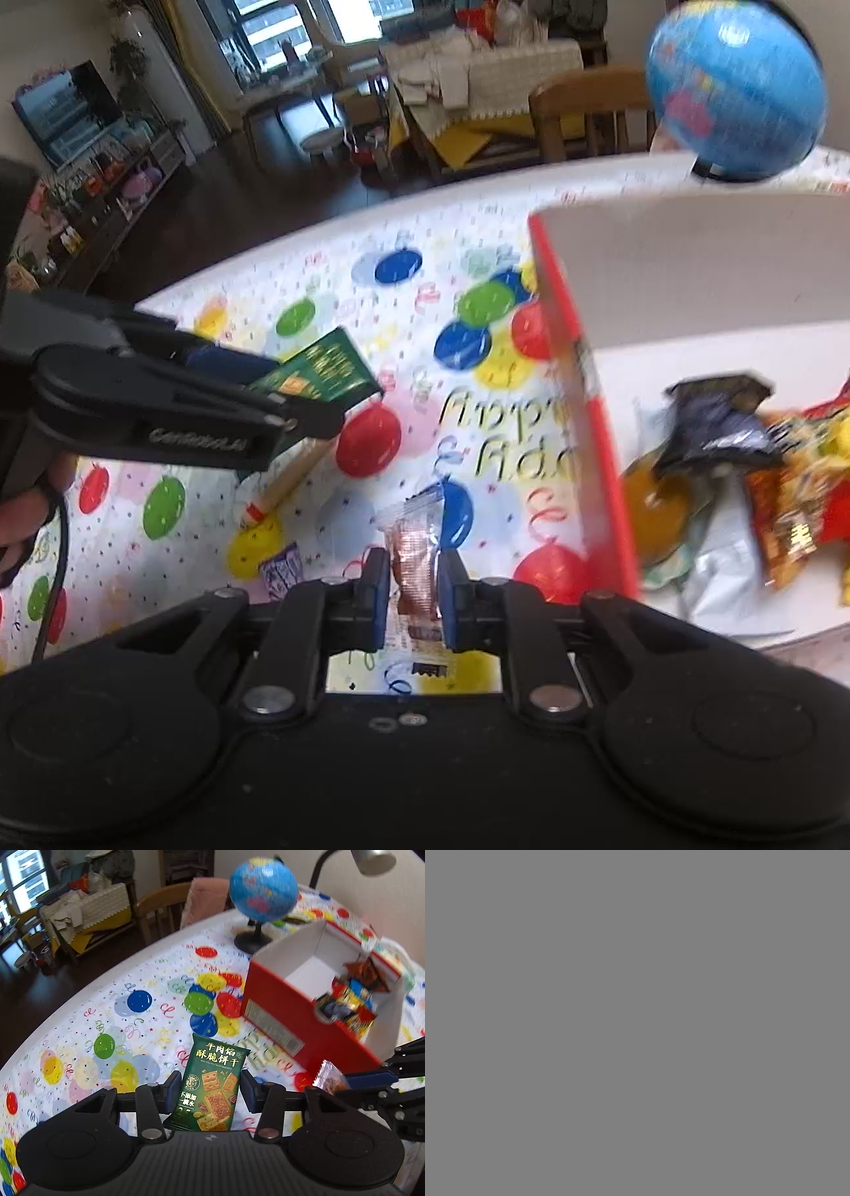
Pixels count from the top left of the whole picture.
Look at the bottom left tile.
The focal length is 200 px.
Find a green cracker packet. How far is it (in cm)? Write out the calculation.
Location: (211, 1086)
Edges: (182, 1081), (237, 1097)
Size in the image = sqrt((237 - 182)^2 + (1097 - 1081)^2) = 57 px
Real size: about 4.4 cm
Distance = focal length * real size / size in the image = 200 * 4.4 / 57 = 15.4 cm
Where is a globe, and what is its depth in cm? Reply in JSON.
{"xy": [262, 889], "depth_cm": 26.7}
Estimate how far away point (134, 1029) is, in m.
0.29
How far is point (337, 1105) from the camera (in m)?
0.07
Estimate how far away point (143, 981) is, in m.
0.35
